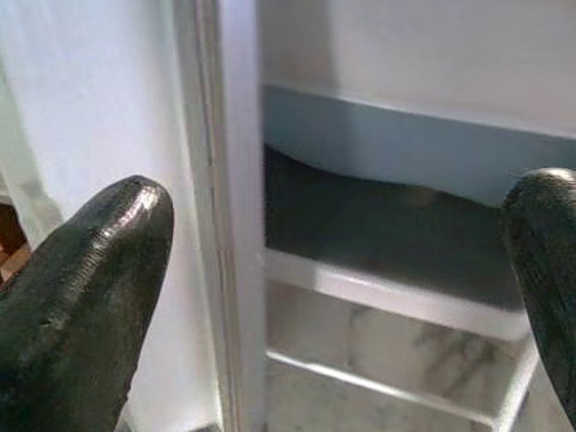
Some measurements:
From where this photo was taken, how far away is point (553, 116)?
Its depth is about 414 mm.

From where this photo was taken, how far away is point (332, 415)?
Its depth is about 869 mm.

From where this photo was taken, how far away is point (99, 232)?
Its depth is about 78 mm.

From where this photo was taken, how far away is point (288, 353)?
Its depth is about 953 mm.

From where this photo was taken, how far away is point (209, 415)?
Its depth is about 514 mm.

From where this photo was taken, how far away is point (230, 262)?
Its depth is about 339 mm.

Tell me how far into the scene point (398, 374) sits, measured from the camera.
Point (398, 374) sits about 924 mm away.

